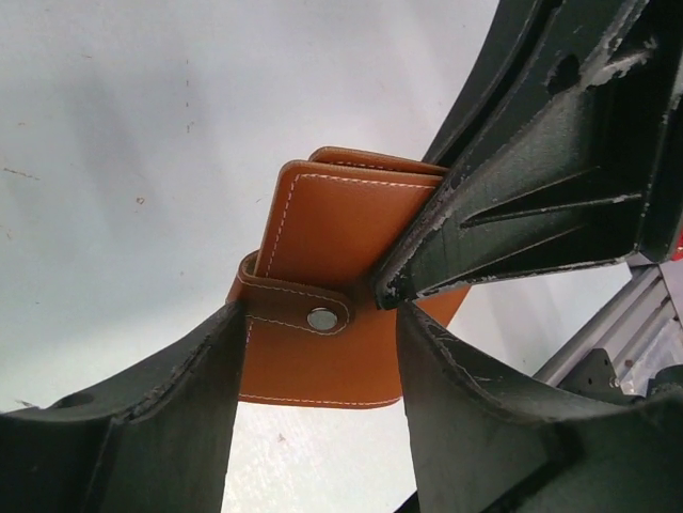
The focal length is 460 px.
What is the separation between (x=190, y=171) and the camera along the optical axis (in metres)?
0.28

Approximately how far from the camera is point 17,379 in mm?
205

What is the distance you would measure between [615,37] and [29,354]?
0.827ft

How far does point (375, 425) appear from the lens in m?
0.31

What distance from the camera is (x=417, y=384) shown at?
0.370 feet

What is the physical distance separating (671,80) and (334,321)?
10.8 centimetres

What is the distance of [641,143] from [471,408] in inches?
3.69

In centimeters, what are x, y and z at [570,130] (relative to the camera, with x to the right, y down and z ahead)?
(6.3, -3.4, 12.8)

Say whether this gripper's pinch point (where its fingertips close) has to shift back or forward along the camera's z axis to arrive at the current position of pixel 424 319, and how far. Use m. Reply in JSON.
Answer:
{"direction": "back", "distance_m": 0.023}

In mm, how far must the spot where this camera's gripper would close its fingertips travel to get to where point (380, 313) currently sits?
21

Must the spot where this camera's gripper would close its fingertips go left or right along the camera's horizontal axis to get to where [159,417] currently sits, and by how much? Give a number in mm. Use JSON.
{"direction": "left", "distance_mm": 21}

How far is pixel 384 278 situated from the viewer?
0.466 feet

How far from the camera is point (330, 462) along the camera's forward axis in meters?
0.29

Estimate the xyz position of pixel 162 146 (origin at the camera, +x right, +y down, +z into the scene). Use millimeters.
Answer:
(-106, -65, 268)

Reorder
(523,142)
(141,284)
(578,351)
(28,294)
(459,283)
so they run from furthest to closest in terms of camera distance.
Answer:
(578,351)
(141,284)
(28,294)
(459,283)
(523,142)

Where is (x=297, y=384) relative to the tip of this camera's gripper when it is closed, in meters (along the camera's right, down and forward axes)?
(-0.009, 0.028, 0.016)

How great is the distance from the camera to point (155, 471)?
68mm

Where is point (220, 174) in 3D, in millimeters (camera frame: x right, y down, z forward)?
(-77, -51, 286)

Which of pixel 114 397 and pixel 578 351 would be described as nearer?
pixel 114 397

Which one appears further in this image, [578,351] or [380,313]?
[578,351]

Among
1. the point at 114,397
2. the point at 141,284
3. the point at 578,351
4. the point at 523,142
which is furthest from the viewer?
the point at 578,351

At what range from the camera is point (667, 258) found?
0.444 ft

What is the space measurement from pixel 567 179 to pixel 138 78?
0.24 meters

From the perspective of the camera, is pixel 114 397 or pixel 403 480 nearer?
pixel 114 397

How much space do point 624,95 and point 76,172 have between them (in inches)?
9.64

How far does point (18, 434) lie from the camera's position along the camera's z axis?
0.138 feet

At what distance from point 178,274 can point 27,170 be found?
9.2 centimetres
